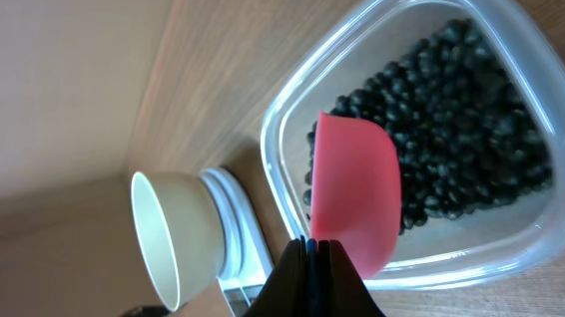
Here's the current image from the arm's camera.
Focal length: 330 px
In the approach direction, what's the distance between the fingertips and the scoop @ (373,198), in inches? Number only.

1.1

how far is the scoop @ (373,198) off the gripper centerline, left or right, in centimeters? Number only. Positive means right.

2.1

